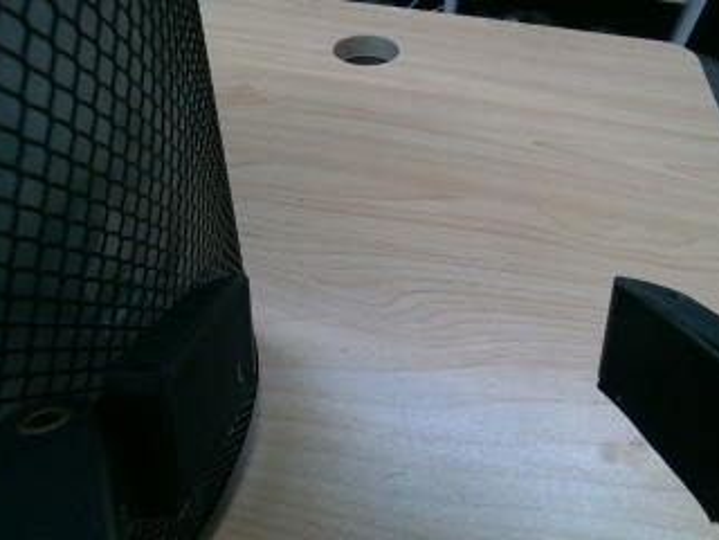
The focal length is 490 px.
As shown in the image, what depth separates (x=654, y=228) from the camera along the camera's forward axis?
24.3 cm

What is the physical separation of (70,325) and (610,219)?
0.810 feet

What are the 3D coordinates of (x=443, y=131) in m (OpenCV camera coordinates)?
(0.052, -0.085, 0.298)

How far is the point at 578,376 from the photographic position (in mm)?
190

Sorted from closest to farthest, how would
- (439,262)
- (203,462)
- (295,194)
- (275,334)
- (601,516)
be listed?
(203,462) < (601,516) < (275,334) < (439,262) < (295,194)

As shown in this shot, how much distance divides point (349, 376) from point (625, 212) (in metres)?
0.172

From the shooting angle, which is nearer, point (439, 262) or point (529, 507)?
point (529, 507)

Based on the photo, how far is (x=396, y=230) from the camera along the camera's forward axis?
0.797ft

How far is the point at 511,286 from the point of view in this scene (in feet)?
0.718

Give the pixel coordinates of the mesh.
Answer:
[52, 145]

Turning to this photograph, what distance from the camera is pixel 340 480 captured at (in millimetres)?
166

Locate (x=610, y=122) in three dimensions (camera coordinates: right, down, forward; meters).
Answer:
(0.161, -0.095, 0.305)

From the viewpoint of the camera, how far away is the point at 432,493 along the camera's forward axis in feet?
0.534

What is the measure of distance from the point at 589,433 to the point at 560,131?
0.641ft

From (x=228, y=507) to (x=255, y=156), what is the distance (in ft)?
0.618

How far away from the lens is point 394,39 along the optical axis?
380 millimetres

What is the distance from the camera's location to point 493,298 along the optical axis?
0.215m

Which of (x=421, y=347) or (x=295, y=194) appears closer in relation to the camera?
(x=421, y=347)
